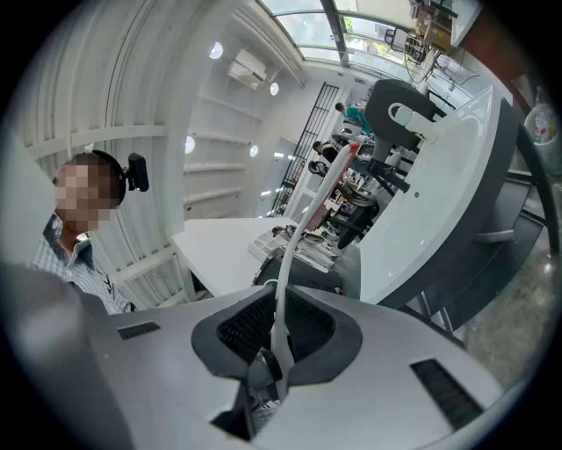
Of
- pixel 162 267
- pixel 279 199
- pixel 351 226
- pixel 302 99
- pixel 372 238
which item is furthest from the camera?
pixel 279 199

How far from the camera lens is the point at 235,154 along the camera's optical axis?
5497 millimetres

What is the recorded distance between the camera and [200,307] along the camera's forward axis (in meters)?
0.062

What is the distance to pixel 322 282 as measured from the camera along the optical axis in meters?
1.434

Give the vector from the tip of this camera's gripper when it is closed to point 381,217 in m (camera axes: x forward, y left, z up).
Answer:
(0.442, -0.489, 0.073)

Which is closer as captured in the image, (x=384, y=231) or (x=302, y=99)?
(x=384, y=231)

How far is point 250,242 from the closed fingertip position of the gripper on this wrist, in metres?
3.181

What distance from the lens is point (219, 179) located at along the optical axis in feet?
18.252

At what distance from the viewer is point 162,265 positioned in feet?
6.309

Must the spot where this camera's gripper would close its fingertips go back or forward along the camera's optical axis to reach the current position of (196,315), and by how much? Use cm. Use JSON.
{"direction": "back", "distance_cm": 5.2}

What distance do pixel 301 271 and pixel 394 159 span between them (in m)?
1.454

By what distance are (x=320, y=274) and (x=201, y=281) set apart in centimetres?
157.1

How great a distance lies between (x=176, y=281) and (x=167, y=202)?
2151 millimetres

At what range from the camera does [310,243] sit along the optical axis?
9.228ft

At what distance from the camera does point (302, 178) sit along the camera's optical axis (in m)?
5.883

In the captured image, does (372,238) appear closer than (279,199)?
Yes

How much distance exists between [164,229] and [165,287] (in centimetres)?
157.9

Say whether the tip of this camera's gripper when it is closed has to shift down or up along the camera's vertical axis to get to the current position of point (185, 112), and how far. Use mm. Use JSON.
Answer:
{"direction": "up", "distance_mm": 1167}

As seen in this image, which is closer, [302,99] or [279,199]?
[302,99]

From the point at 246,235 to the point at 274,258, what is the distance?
2.131 meters

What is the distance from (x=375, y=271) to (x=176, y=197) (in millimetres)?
2045

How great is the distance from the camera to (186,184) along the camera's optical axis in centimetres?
436.6

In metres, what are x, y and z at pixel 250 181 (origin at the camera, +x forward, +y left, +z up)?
(6.576, 1.562, 2.072)

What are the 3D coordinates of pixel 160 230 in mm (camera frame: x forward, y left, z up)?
(1645, 1882, -140)

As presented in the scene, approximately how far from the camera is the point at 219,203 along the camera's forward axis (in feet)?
20.202

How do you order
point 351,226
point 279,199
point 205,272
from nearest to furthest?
point 351,226
point 205,272
point 279,199

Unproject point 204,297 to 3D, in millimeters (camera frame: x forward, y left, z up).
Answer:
(3070, 2119, -2090)
